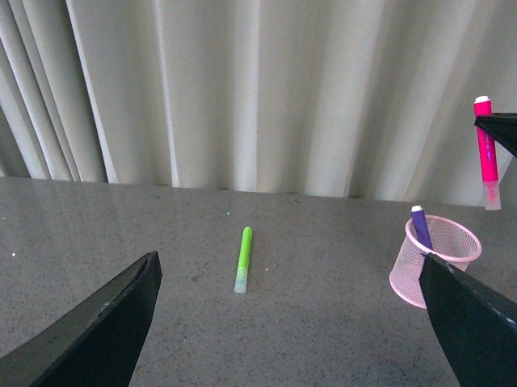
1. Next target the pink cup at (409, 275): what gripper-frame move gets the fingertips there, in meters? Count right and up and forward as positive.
(+0.194, -0.233, +0.241)
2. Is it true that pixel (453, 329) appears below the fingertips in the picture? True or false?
true
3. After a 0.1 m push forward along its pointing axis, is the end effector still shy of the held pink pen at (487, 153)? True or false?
true
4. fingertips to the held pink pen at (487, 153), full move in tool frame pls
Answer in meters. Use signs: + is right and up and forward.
(+0.207, -0.044, +0.204)
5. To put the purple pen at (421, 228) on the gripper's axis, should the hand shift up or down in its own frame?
down
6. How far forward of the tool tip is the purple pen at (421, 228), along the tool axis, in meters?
0.272
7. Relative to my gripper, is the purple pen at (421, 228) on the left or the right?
right
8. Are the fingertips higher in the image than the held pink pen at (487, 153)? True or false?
false
